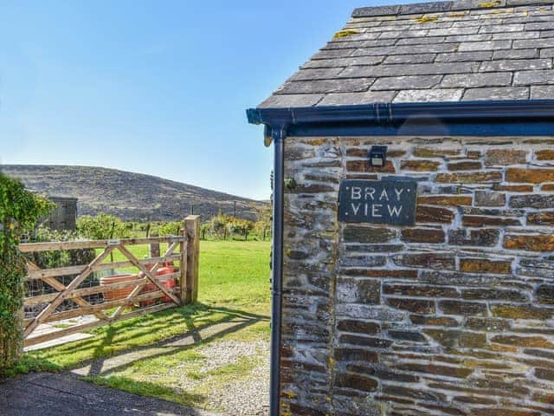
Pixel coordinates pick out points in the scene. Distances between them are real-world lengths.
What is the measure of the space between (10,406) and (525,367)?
4.72m

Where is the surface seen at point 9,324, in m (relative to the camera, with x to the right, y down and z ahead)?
(-3.19, 1.39, 5.63)

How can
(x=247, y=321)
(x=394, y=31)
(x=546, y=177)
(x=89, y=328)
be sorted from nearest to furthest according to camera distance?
(x=546, y=177) → (x=394, y=31) → (x=89, y=328) → (x=247, y=321)

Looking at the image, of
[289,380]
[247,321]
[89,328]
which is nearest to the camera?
[289,380]

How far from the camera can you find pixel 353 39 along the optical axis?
5250 mm

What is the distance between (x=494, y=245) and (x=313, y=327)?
1.58m

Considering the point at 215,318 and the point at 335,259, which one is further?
the point at 215,318

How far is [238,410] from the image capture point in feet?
15.9

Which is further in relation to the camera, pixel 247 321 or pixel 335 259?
pixel 247 321

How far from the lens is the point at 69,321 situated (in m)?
7.94

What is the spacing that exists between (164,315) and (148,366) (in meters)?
2.64

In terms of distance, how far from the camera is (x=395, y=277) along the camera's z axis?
3820mm

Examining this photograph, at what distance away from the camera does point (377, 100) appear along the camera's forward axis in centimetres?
374

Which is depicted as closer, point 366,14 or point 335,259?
point 335,259

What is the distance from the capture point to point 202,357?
6.53 metres

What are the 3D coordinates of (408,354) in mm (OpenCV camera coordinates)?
(1054, 1179, 3799)

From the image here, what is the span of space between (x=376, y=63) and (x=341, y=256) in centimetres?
192

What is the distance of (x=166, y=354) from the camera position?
6578 mm

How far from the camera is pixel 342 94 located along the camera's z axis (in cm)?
401

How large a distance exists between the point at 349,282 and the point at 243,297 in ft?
22.9

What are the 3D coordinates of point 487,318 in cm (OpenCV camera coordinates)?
(162, 85, 363)

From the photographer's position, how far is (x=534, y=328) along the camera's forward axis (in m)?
3.53

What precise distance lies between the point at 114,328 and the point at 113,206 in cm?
1907
